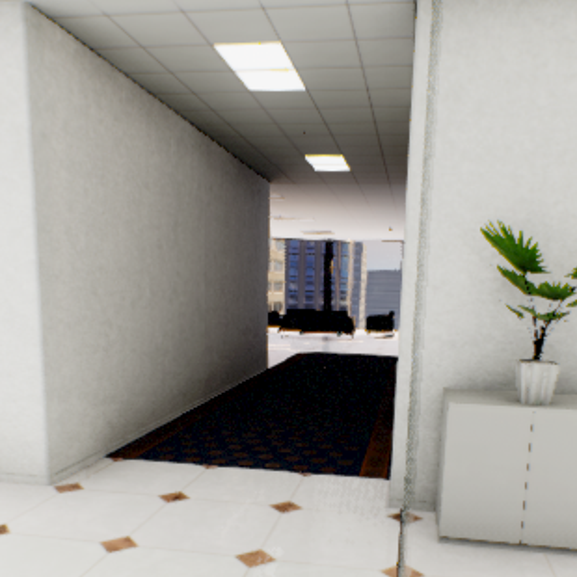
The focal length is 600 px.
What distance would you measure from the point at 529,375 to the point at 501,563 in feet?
3.26

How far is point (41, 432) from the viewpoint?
3.98 meters

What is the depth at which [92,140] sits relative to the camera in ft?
15.4

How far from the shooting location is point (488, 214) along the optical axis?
11.6ft

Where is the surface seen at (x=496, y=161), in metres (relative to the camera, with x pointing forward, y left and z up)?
(3.53, -1.19, 0.69)

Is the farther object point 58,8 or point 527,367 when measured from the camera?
point 58,8

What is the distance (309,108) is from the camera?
5898 millimetres

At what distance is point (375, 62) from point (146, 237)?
2.39 m

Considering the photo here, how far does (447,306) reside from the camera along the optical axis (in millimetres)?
3567

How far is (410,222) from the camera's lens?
362 centimetres

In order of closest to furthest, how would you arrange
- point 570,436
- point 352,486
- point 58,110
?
point 570,436, point 352,486, point 58,110

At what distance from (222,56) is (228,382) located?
14.1ft

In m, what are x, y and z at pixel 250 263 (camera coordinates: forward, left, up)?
(8.91, 0.53, 0.29)

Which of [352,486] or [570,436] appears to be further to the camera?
[352,486]

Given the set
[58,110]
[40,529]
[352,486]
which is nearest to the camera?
[40,529]

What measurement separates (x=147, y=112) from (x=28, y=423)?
2.95 metres

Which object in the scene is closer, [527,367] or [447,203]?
[527,367]

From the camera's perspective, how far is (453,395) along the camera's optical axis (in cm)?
329

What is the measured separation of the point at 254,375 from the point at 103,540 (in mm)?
6067

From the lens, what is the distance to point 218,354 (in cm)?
749

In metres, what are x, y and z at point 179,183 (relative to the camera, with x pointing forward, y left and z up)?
(6.31, 1.07, 0.98)

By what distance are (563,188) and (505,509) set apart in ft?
5.97

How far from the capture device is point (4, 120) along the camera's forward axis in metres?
4.02
